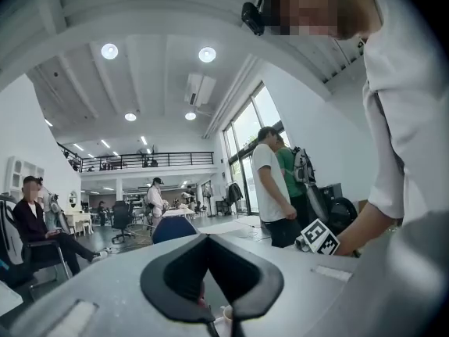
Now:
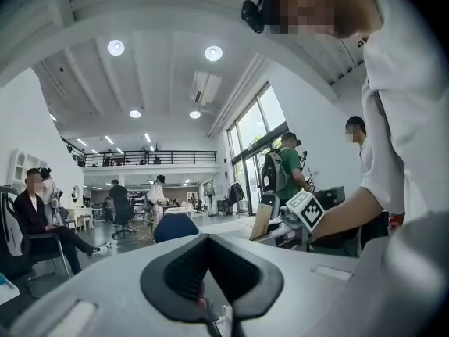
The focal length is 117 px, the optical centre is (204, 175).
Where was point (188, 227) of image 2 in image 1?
[187, 229]
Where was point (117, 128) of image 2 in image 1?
[113, 132]
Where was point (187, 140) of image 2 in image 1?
[183, 142]
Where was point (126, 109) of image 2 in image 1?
[121, 113]
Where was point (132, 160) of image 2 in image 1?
[129, 164]
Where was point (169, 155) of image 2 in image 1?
[165, 157]
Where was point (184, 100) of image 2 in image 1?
[179, 102]
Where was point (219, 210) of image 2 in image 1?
[217, 211]
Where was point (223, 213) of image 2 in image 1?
[222, 213]
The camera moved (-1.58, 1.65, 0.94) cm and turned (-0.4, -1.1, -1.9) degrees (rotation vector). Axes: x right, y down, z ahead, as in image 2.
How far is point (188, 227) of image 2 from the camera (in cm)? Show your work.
Match in image 1: (187, 229)
Lens distortion: small
Corrected for the turn = (187, 229) rotated by (0.4, 1.1, 1.9) degrees = (188, 227)
Parallax in x = 188 - 188 = 0 px, too small to triangulate
Depth by eye ≈ 115.5 cm
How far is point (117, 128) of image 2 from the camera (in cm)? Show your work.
Match in image 1: (113, 132)
Lens distortion: too large to triangulate
Depth by eye ≈ 570.5 cm
